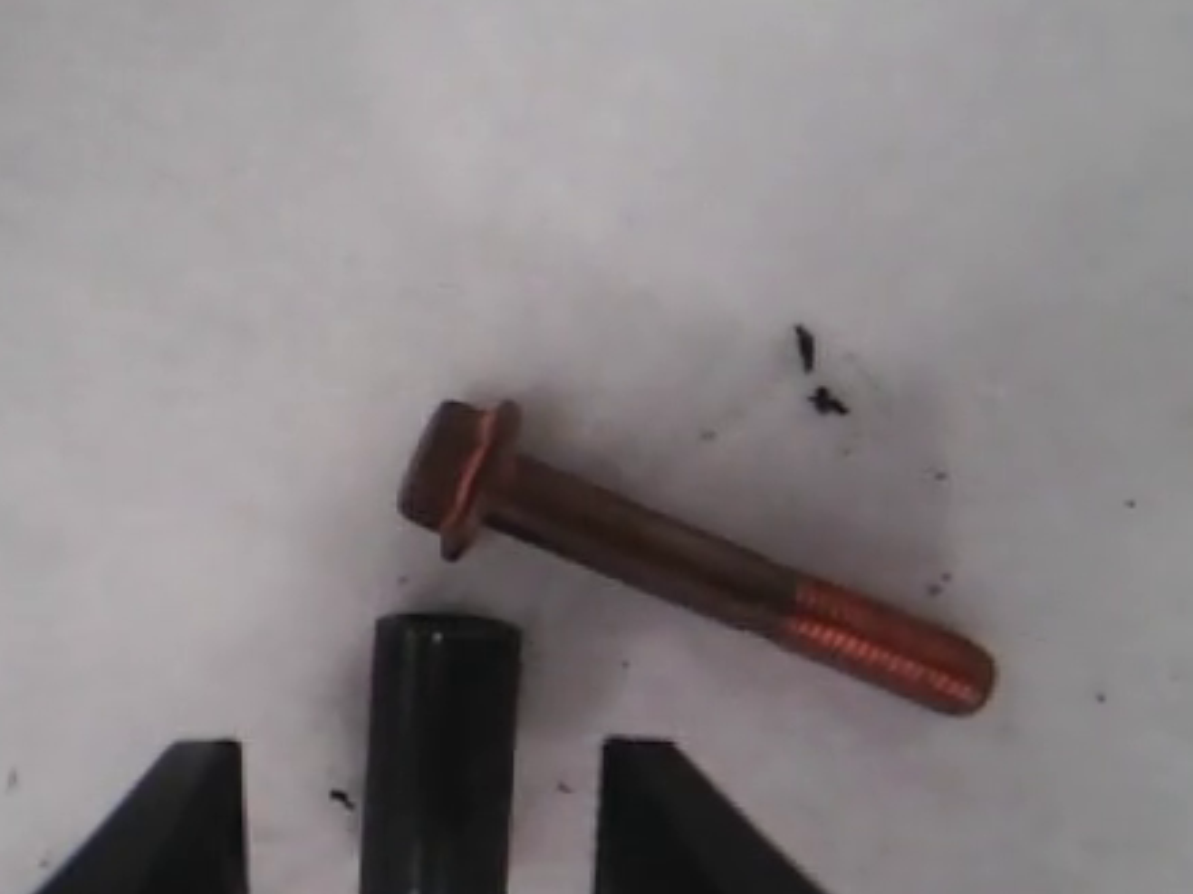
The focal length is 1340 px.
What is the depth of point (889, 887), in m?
0.171
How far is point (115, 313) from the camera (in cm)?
17.0
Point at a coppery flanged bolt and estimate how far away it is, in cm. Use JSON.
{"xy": [468, 479], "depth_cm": 15.2}
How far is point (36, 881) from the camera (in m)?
0.172
